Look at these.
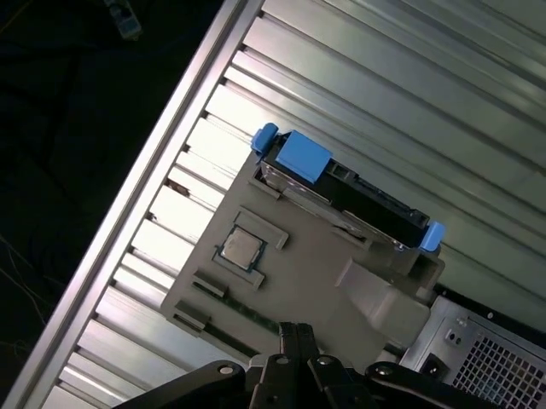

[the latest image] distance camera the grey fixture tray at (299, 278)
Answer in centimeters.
34
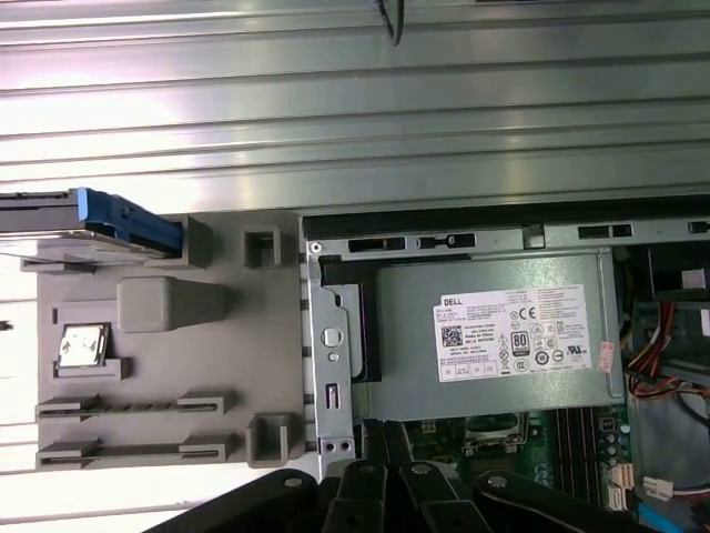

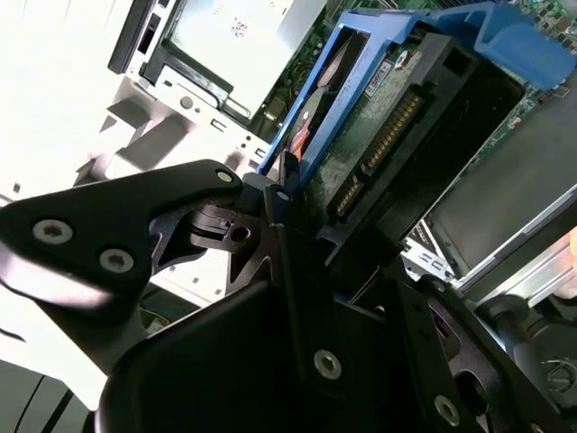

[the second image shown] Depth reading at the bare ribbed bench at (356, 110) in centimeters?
38
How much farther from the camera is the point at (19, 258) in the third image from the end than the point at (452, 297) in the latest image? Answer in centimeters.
104
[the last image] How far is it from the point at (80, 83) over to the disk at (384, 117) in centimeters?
43
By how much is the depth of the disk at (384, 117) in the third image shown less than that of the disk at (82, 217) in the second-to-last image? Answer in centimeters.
10
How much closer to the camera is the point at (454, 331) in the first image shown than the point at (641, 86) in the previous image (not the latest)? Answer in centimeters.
8
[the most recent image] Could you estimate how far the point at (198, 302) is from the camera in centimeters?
58
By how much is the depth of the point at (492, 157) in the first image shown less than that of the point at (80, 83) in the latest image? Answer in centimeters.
6
